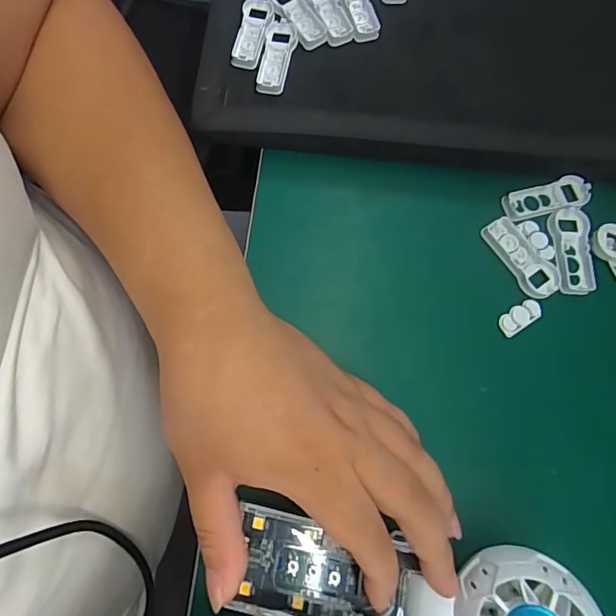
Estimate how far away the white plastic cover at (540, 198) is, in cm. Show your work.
Edge pixels: (502, 208), (591, 187)
Real span ≈ 6.0 cm
Span in pixels = √((591 - 502)² + (208 - 187)²) = 91 px
Focal length ≈ 470 px
Depth = focal length × real span / span in pixels = 470 × 6.0 / 91 = 31.0 cm
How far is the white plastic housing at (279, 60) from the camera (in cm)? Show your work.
Edge pixels: (285, 19), (269, 95)
Real span ≈ 5.4 cm
Span in pixels = √((285 - 269)² + (95 - 19)²) = 78 px
Depth = focal length × real span / span in pixels = 470 × 5.4 / 78 = 32.5 cm
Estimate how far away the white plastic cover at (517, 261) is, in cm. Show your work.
Edge pixels: (494, 220), (551, 295)
Real span ≈ 6.0 cm
Span in pixels = √((551 - 494)² + (295 - 220)²) = 94 px
Depth = focal length × real span / span in pixels = 470 × 6.0 / 94 = 30.0 cm
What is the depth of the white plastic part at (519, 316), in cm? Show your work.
Edge pixels: (500, 330), (539, 303)
Real span ≈ 3.0 cm
Span in pixels = √((539 - 500)² + (330 - 303)²) = 47 px
Depth = focal length × real span / span in pixels = 470 × 3.0 / 47 = 30.0 cm
